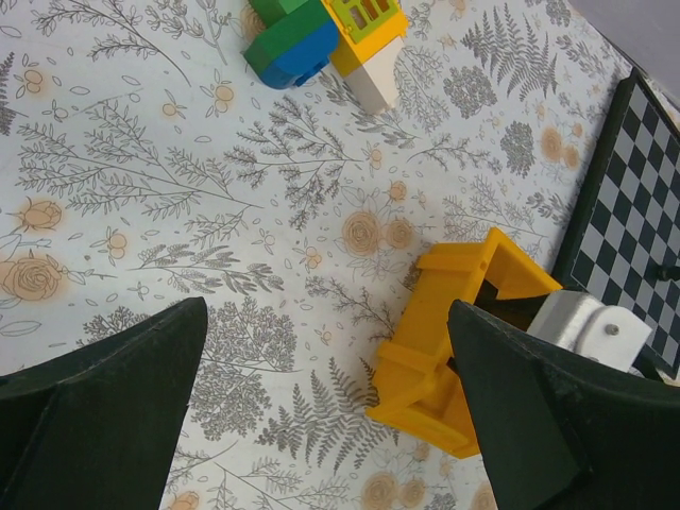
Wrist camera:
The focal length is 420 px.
### Lateral offset, tool tip to the yellow bin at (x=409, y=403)? Measure in cm. No need to be exact.
With respect to the gripper tips, the lateral displacement of the yellow bin is 6 cm to the right.

### What forward advance puts the fingertips level with the yellow bin? Measure in cm. No need to be exact.
The forward distance from the fingertips along the gripper's axis to the yellow bin is 4 cm.

